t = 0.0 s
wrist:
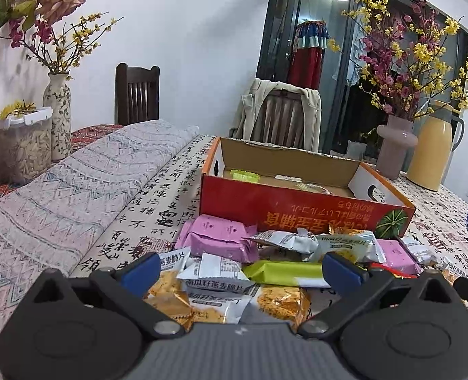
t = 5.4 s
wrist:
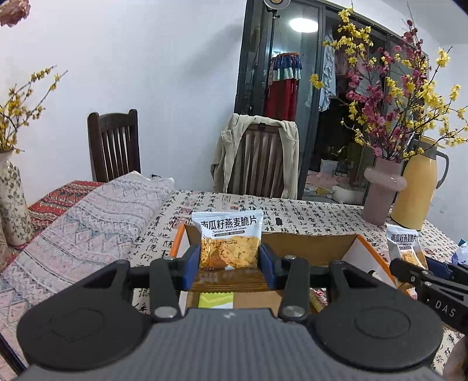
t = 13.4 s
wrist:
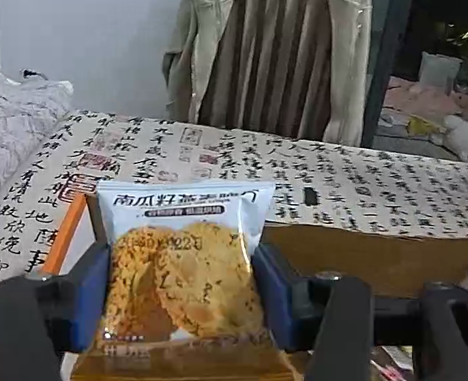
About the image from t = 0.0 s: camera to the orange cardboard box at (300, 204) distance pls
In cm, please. 32.0 centimetres
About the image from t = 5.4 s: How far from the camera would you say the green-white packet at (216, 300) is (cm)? 26.2 centimetres
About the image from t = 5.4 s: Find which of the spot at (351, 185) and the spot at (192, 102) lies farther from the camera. The spot at (351, 185)
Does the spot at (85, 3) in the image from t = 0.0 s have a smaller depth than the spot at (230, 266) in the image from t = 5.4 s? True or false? False
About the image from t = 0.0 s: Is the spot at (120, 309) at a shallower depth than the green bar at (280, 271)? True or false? True
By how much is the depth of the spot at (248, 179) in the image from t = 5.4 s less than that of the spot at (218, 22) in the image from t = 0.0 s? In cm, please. 28.4 centimetres
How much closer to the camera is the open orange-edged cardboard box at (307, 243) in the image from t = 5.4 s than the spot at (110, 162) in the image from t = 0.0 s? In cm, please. 10.2 centimetres
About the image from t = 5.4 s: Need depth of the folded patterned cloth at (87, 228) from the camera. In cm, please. 37.4 centimetres
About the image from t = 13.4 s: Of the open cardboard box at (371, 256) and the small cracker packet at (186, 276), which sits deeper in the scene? The open cardboard box
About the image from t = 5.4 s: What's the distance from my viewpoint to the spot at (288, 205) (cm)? 63.9 centimetres
